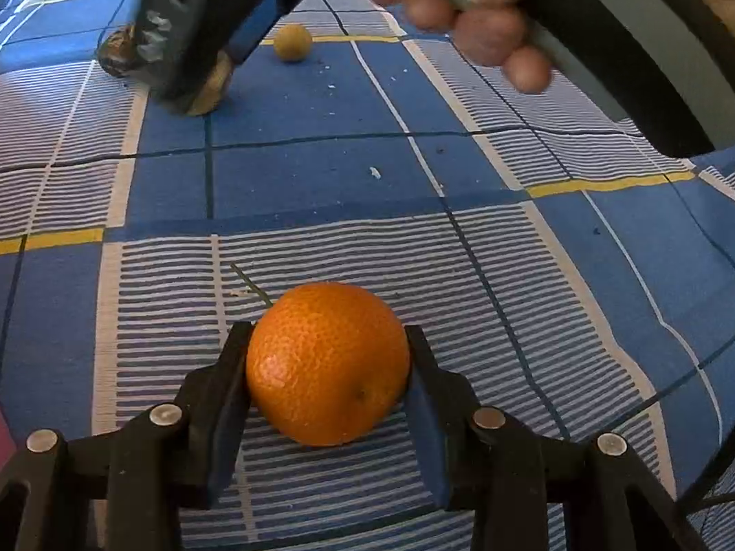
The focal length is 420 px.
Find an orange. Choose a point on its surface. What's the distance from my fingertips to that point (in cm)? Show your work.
Where the fingertips would meet: pixel (323, 335), depth ~ 13.1 cm
Orange: pixel (329, 346), depth ~ 9.0 cm
Forward = object depth - fingertip depth = 9.0 - 13.1 = -4.1 cm
Right of the fingertips ~ 0.1 cm
Down from the fingertips ~ -0.8 cm
Total distance = sqrt(forward**2 + right**2 + down**2) = sqrt((-4.1)**2 + 0.1**2 + (-0.8)**2) = 4.2 cm
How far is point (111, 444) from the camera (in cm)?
6.8
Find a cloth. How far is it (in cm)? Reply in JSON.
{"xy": [597, 281], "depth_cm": 14.8}
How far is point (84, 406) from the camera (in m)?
0.101
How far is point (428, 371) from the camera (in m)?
0.092
